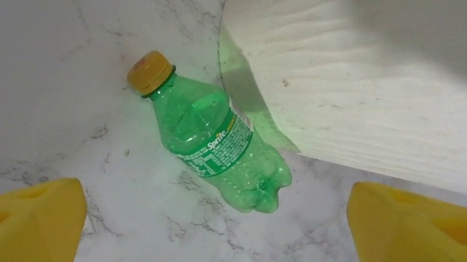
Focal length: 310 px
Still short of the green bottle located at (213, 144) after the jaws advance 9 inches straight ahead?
no
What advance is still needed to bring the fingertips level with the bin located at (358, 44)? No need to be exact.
5 inches
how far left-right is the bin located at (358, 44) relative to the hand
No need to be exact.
right: 3 inches
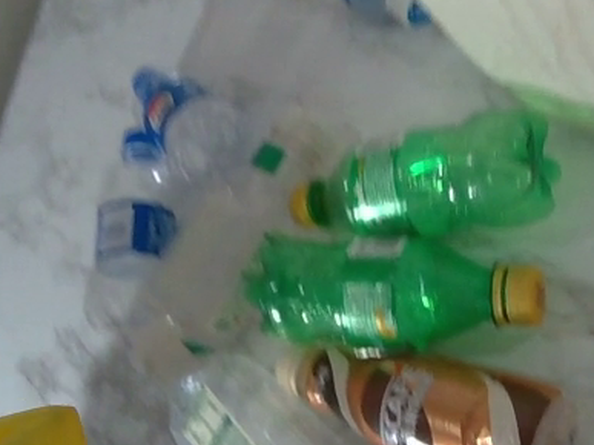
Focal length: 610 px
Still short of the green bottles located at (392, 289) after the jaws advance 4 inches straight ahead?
yes
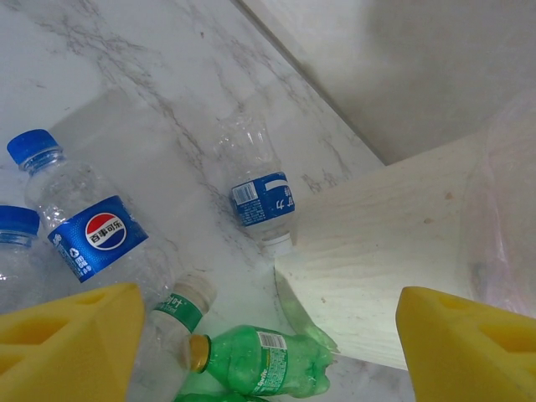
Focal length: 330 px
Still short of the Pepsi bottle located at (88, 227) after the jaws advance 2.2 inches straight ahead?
yes
